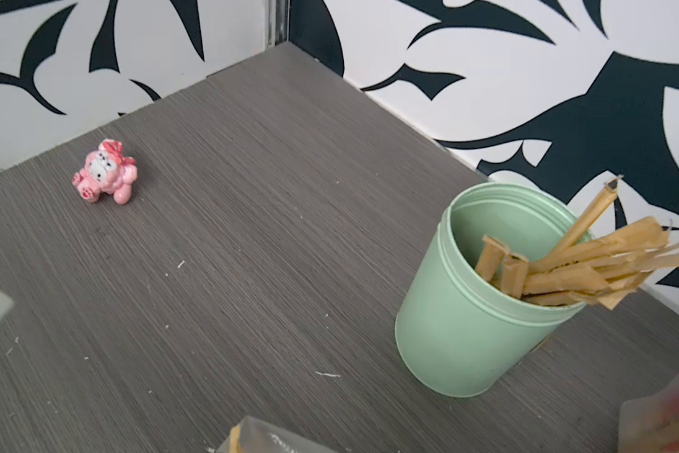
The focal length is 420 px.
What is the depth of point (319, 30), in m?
0.683
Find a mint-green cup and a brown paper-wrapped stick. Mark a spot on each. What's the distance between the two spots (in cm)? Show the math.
Mint-green cup: at (468, 331), depth ≈ 30.0 cm
Brown paper-wrapped stick: at (575, 276), depth ≈ 21.1 cm
Difference in the image plane ≈ 4.9 cm
Depth difference = 30.0 − 21.1 = 8.9 cm
Straight-line distance = √(difference in the image plane² + depth difference²) = √(4.9² + 8.9²) = 10.2 cm
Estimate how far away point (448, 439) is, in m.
0.353
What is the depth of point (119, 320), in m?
0.398
